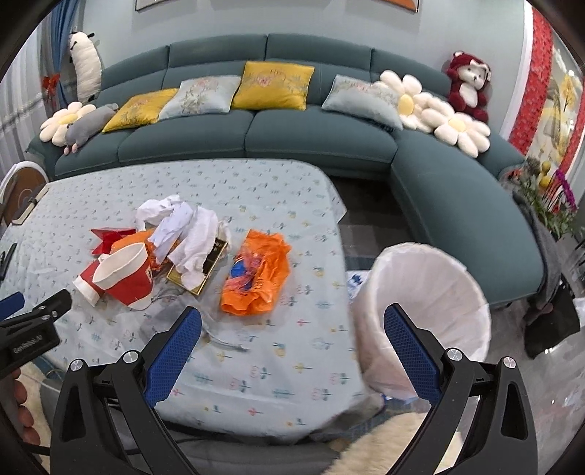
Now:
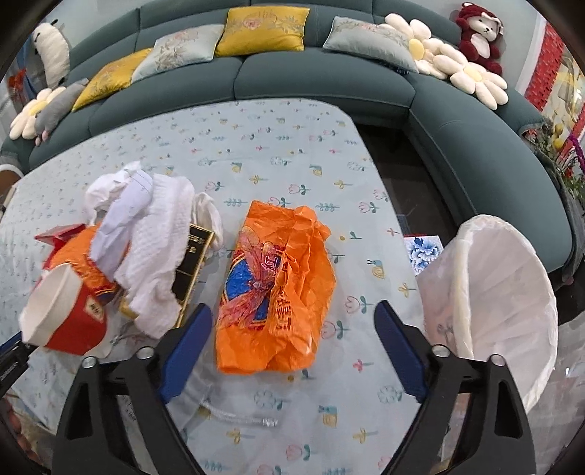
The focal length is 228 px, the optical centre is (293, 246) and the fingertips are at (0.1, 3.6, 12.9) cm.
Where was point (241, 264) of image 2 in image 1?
[240, 262]
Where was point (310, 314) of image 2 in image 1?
[273, 287]
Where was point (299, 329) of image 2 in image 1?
[265, 290]
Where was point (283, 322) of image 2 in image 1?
[258, 286]
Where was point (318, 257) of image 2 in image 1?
[283, 261]
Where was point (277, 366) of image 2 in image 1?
[252, 309]
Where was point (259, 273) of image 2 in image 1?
[249, 267]
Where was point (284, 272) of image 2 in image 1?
[263, 266]
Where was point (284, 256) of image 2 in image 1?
[263, 258]
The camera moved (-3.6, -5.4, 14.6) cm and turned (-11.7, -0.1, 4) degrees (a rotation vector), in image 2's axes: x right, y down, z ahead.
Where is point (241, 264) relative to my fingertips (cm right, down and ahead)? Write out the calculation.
In image 1: (240, 262)
Lens distortion: small
Without the rotation = (240, 262) rotated by (11.7, 0.1, -4) degrees = (240, 219)
Disparity in y = 219 − 264 = -45 px
Pixels from centre = 219 − 246 = -27 px
Depth = (focal length × move down − pixels from centre × move ahead) ÷ disparity = (228 × (-5.4) − (-27) × 14.6) ÷ (-45) = (-1231.2 − (-394.2)) ÷ (-45) = -837 ÷ (-45) = 18.6 cm
Right of the camera ≈ -4.4 cm
Down from the camera ≈ 1.6 cm
Offset = (right, down, depth) − fingertips = (-4.4, 1.6, 18.6) − (0.1, 3.6, 12.9) = (-4.5, -2.0, 5.7) cm
Would closing now pinch that exact spot? no
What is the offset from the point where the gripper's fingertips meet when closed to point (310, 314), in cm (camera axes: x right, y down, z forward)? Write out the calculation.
In image 1: (273, 287)
Lens distortion: small
Without the rotation = (273, 287) rotated by (11.7, 0.1, -4) degrees = (275, 241)
Disparity in y = 241 − 314 = -73 px
Pixels from centre = 241 − 246 = -5 px
Depth = (focal length × move down − pixels from centre × move ahead) ÷ disparity = (228 × (-5.4) − (-5) × 14.6) ÷ (-73) = (-1231.2 − (-73)) ÷ (-73) = -1158.2 ÷ (-73) = 15.9 cm
Right of the camera ≈ 1.2 cm
Down from the camera ≈ 5.0 cm
Offset = (right, down, depth) − fingertips = (1.2, 5.0, 15.9) − (0.1, 3.6, 12.9) = (1.1, 1.4, 3.0) cm
Would closing now pinch that exact spot? no
